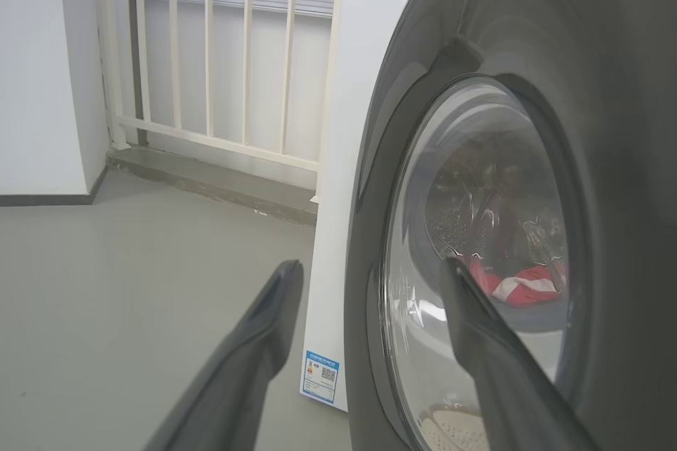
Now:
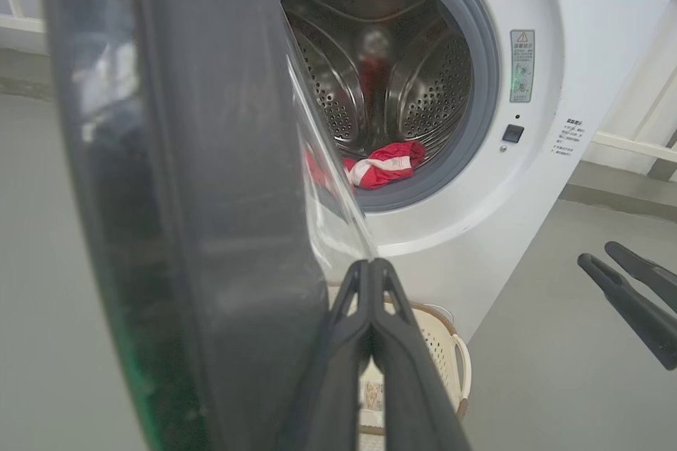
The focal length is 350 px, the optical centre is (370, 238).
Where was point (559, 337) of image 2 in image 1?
out of view
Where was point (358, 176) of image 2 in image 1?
[505, 292]
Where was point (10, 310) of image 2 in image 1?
[154, 372]
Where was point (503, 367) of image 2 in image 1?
out of view
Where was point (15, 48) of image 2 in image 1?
[199, 158]
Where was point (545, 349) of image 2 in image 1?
out of view
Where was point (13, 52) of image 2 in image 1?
[197, 161]
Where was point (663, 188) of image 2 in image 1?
out of view
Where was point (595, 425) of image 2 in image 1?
out of view
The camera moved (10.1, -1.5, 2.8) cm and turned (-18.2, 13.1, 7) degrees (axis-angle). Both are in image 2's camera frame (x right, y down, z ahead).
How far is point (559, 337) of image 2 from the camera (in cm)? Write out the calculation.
Same point in image 1: out of view, so can't triangulate
Depth by eye ≈ 83.6 cm
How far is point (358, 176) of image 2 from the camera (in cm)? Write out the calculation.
Same point in image 1: (505, 292)
Lens distortion: small
Corrected for the turn = (505, 292) rotated by (18.2, -13.1, -7) degrees = (418, 168)
Disparity in x = 418 - 358 = 60 px
Pixels from centre = 418 - 370 = 48 px
Depth = (focal length · move right - pixels from centre · move ahead) / disparity = (350 · 10.1 - 48 · 2.8) / 60 = (3535 - 134.4) / 60 = 3400.6 / 60 = 56.7 cm
